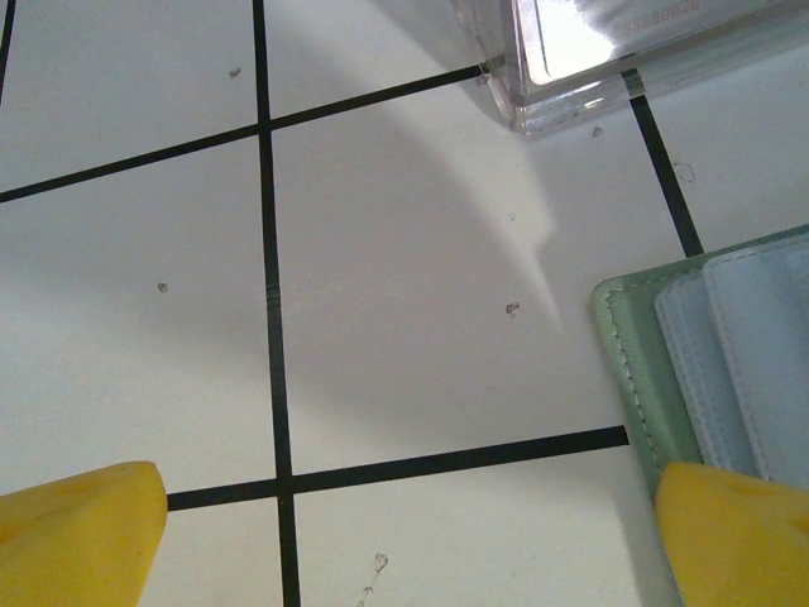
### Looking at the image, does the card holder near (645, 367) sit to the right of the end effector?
Yes.

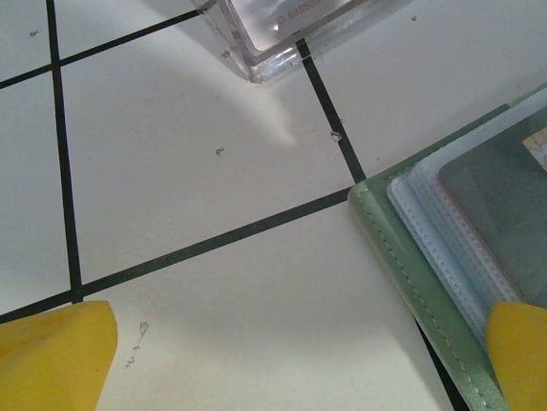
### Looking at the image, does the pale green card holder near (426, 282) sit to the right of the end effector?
Yes.

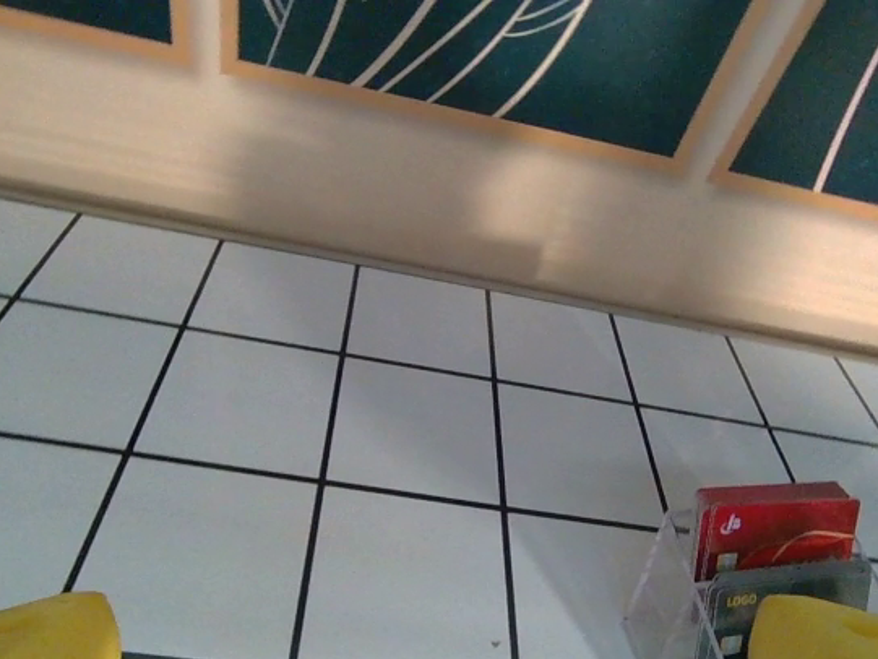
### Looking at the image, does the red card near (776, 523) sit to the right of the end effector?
Yes.

